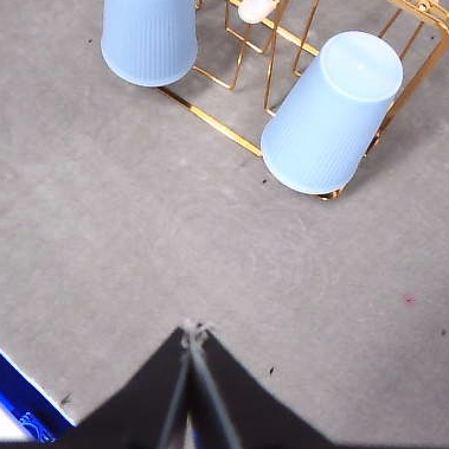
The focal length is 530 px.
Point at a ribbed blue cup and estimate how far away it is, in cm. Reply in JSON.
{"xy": [318, 138], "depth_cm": 37.4}
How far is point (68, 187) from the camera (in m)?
0.464
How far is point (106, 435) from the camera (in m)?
0.080
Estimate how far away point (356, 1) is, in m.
0.547
